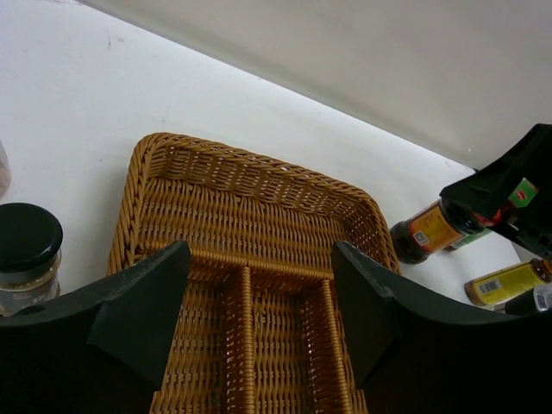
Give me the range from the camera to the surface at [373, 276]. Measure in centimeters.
9.8
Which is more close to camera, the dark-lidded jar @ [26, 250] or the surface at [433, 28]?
dark-lidded jar @ [26, 250]
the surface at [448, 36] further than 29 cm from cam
Yes.
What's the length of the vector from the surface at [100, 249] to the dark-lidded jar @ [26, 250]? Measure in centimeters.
12.2
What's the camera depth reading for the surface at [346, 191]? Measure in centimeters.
40.9
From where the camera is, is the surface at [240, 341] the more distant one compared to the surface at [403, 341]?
Yes.
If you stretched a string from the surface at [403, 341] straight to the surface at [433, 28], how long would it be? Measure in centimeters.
61.9
